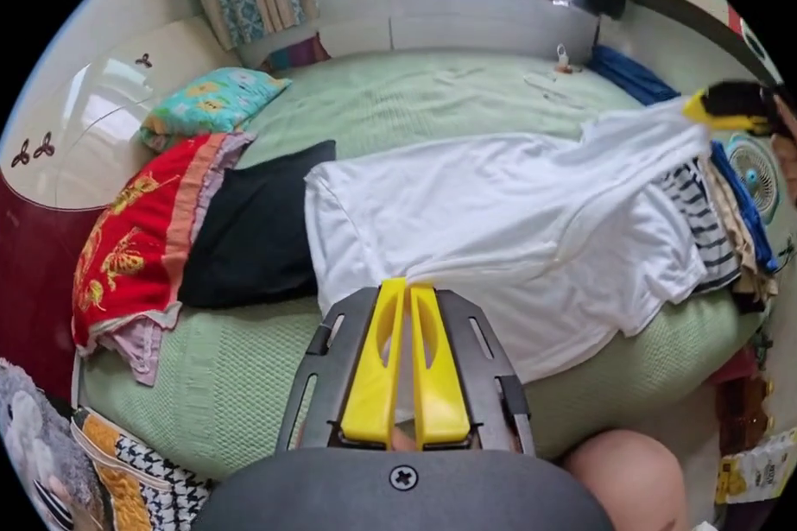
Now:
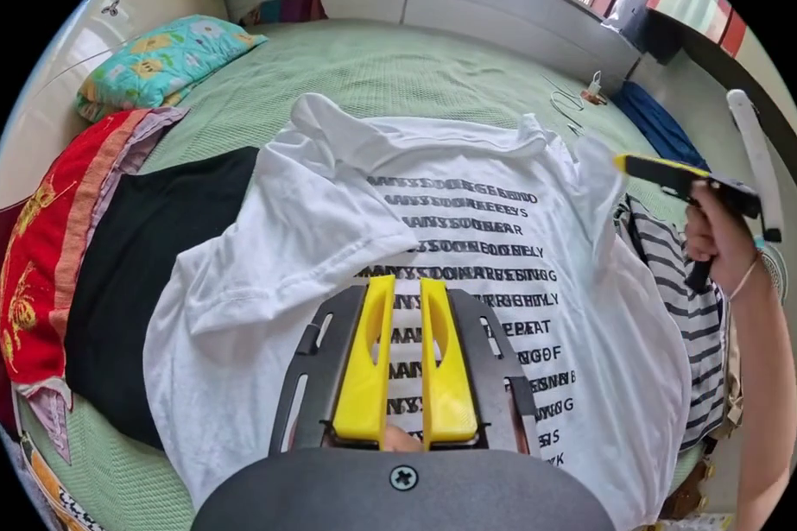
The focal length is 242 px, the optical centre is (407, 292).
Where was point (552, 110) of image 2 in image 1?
[528, 87]
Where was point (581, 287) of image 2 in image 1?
[561, 176]
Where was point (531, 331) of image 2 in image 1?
[528, 195]
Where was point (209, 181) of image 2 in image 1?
[306, 160]
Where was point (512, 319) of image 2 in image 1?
[513, 189]
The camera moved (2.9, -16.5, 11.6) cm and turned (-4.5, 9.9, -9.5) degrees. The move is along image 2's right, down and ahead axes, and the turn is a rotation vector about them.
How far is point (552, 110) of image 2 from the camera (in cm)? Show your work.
Same point in image 1: (528, 87)
Lens distortion: too large to triangulate
Depth by eye ≈ 43.5 cm
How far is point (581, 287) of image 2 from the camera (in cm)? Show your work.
Same point in image 1: (561, 176)
Lens distortion: too large to triangulate
Depth by eye ≈ 22.5 cm
